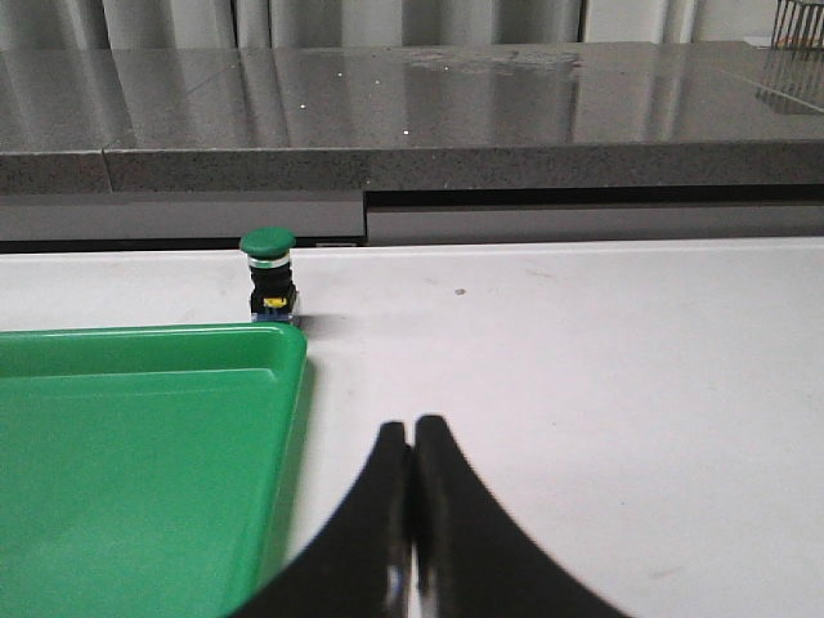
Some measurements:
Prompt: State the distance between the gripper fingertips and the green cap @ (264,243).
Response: Approx. 335 mm.

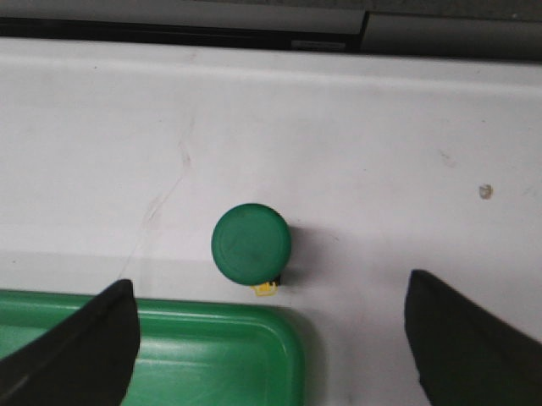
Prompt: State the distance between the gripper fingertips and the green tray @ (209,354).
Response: Approx. 158 mm.

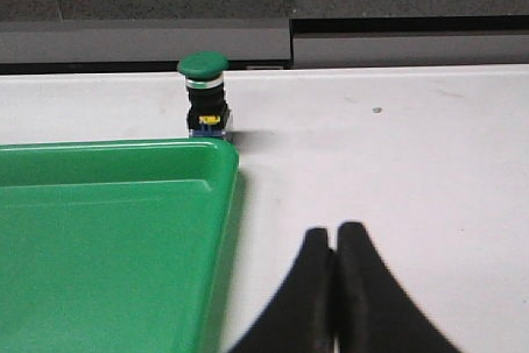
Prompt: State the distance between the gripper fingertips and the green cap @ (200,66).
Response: Approx. 335 mm.

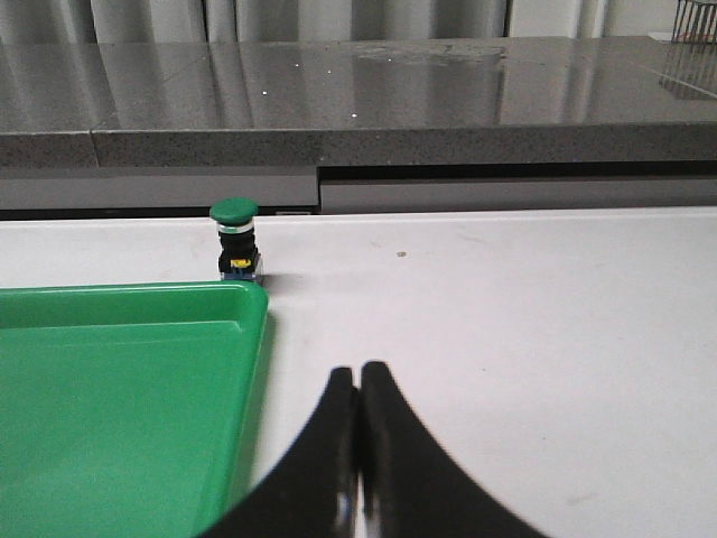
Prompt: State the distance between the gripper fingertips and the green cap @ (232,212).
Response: Approx. 335 mm.

